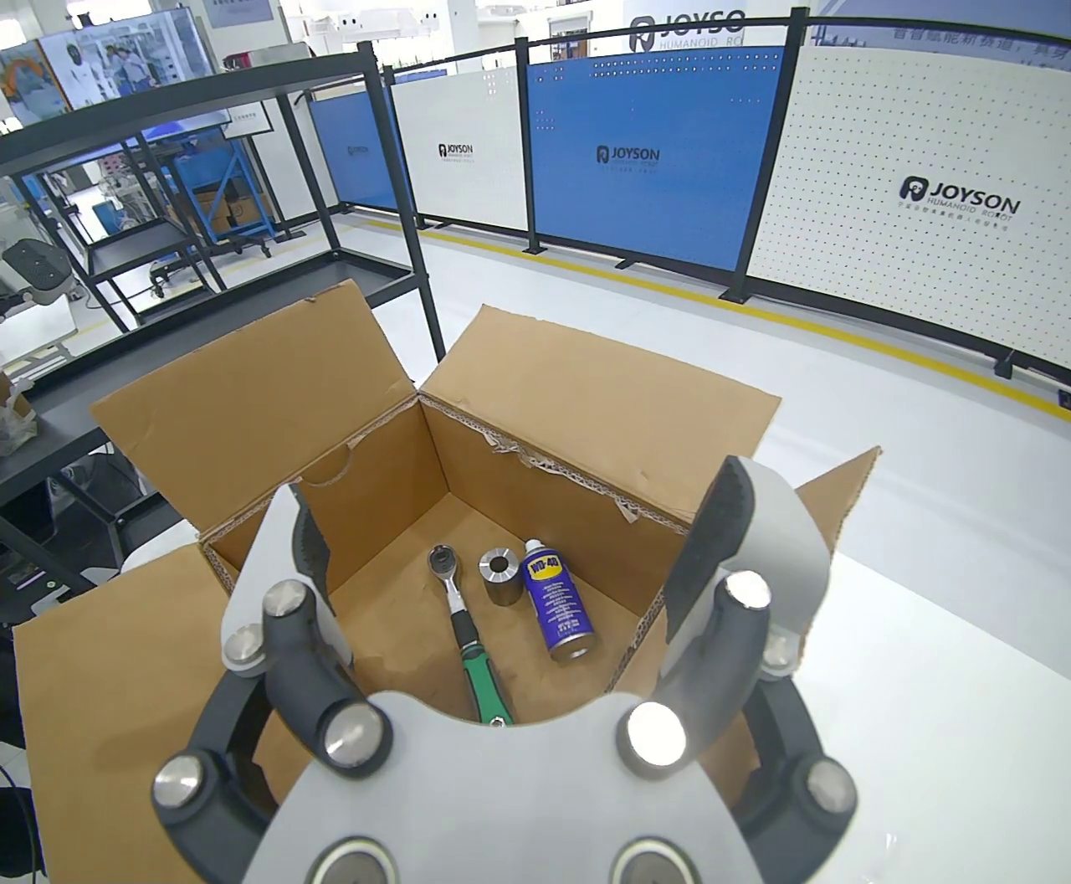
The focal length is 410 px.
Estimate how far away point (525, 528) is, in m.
0.427
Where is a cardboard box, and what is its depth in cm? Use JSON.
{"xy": [574, 440], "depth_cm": 32.2}
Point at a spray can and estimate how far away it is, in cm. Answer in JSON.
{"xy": [559, 609], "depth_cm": 34.8}
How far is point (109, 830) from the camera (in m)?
0.160
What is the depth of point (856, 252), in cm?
162.6
